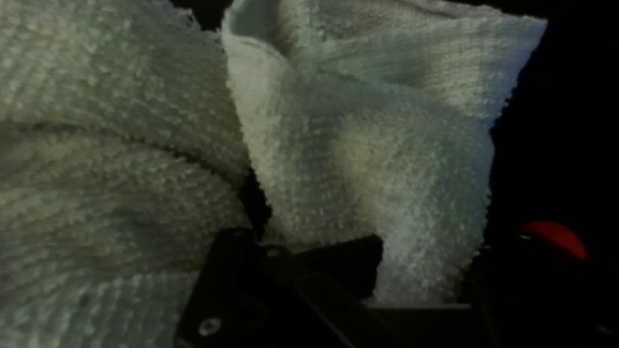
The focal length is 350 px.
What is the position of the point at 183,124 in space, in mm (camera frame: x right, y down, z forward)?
(-45, -18, 125)

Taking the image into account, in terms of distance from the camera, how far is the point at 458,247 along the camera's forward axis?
0.121 metres

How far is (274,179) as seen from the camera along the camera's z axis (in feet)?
0.415

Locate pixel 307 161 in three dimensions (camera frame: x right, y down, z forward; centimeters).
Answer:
(-0.1, -0.5, 12.5)

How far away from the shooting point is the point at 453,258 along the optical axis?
121 millimetres

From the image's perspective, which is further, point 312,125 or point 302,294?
point 312,125

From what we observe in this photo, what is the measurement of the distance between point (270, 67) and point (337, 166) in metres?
0.041

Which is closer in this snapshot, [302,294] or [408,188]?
[302,294]

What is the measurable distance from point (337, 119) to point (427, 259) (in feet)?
0.185

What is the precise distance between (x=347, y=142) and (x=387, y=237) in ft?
0.120

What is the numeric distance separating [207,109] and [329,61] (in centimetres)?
4.8

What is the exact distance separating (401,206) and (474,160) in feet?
0.101

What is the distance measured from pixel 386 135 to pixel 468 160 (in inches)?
1.20

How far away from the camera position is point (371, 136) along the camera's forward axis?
12.3 cm

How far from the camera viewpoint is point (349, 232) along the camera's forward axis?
0.133m

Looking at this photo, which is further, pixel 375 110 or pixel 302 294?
pixel 375 110

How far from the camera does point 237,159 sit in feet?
0.446

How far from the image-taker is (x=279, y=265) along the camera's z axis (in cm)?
10.7

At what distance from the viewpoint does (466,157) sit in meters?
0.123

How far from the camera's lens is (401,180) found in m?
0.120

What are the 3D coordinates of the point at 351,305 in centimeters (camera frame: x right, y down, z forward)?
(1.0, 3.1, 8.4)
